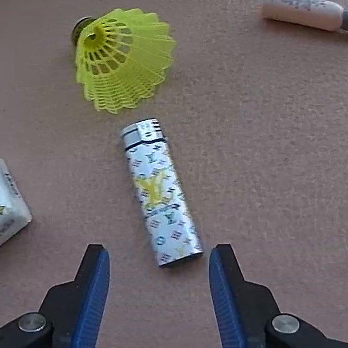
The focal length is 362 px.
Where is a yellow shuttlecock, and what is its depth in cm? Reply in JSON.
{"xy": [121, 57], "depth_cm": 22.2}
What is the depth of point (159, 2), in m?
0.257
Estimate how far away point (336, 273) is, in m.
0.152
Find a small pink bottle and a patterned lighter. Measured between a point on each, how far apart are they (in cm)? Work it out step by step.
Small pink bottle: at (311, 11), depth ≈ 20.1 cm
Patterned lighter: at (161, 192), depth ≈ 18.2 cm
Difference across the image ≈ 14.6 cm
Depth difference = 20.1 − 18.2 = 1.9 cm
Total distance = √(difference across the image² + depth difference²) = √(14.6² + 1.9²) = 14.7 cm
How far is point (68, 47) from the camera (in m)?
0.261
